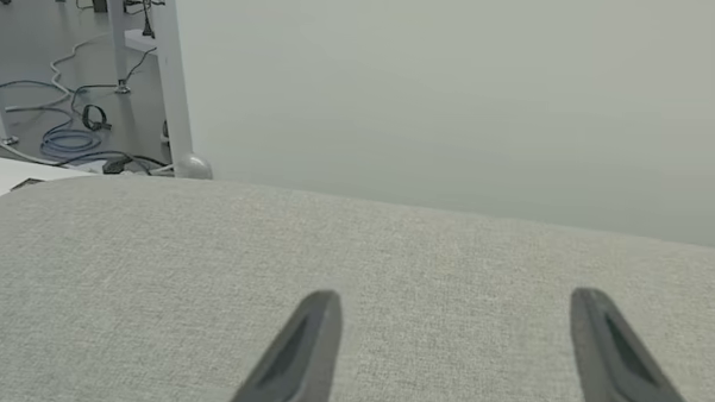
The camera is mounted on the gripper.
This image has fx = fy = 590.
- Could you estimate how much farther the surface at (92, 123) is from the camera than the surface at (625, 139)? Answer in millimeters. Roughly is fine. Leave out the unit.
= 829
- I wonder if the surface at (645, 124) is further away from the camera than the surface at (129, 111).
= no
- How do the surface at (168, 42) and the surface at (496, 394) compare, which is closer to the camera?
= surface at (496, 394)
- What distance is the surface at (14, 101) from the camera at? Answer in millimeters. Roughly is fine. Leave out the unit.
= 1550
